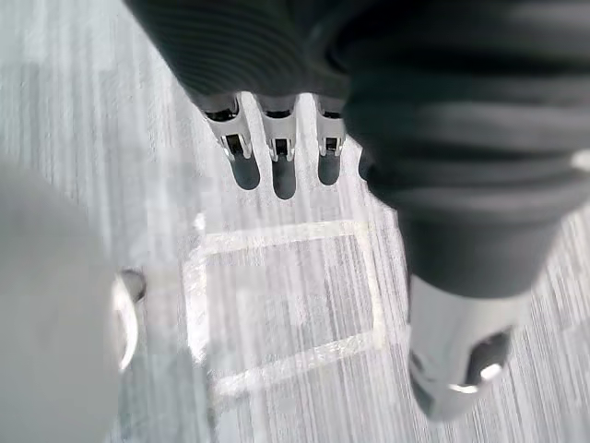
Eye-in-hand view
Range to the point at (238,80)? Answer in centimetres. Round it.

7 centimetres

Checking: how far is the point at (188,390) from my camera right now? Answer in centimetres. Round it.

47 centimetres

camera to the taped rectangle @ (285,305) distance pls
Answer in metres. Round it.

0.56 metres

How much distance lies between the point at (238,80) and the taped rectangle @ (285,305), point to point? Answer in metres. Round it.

0.53 metres

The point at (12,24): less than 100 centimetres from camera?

yes

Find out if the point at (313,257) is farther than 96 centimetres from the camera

no

